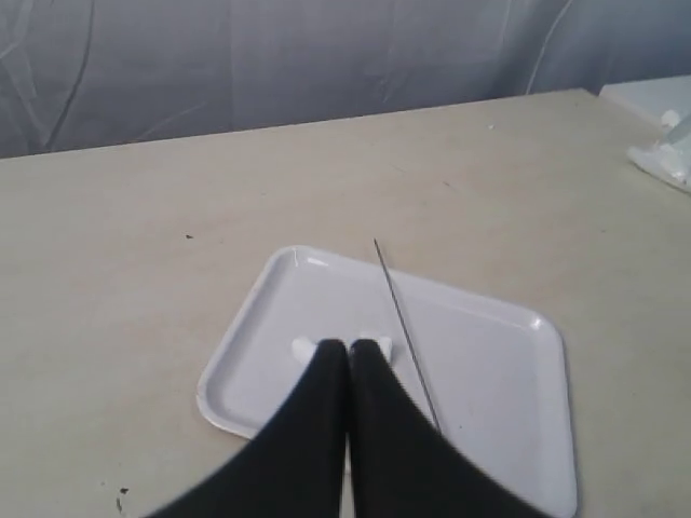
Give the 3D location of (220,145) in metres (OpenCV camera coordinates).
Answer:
(-0.146, -0.106, 0.631)

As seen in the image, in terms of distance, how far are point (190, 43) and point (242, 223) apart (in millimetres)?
298

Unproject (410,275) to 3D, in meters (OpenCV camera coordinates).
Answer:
(0.061, 0.037, 0.485)

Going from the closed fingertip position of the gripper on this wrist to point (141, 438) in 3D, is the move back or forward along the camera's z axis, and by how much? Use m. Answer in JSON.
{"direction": "forward", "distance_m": 0.223}

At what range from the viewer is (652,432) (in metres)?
0.405

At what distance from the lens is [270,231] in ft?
1.702

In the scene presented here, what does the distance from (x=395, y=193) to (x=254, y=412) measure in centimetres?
31.5

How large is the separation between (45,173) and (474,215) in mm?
450

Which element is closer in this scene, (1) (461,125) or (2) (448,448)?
(2) (448,448)

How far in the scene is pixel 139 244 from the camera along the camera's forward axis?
1.573 feet

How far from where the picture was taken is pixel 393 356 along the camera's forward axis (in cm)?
41.9

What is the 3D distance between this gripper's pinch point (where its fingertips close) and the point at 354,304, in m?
0.337

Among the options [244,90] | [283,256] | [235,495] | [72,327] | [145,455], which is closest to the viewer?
[235,495]

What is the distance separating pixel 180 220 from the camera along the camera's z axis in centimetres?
51.3

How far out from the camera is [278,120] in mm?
808

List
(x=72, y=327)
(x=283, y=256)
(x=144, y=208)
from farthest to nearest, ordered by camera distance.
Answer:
(x=144, y=208), (x=283, y=256), (x=72, y=327)

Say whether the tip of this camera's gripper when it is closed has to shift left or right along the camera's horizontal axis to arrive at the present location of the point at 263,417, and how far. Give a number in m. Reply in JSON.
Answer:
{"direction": "left", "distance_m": 0.056}

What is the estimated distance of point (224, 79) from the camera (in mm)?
730

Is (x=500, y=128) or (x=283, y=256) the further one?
(x=500, y=128)

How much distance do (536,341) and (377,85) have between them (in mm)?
523

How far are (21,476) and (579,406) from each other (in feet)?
1.256

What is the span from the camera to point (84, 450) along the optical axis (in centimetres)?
33.1

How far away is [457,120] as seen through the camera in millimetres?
779

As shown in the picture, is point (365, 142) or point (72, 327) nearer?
point (72, 327)

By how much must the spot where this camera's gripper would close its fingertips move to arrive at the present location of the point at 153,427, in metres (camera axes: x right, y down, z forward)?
(-0.125, 0.094, 0.229)

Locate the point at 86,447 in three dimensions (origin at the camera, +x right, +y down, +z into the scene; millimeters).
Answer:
(-159, 132, 333)

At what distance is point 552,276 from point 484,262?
67 mm
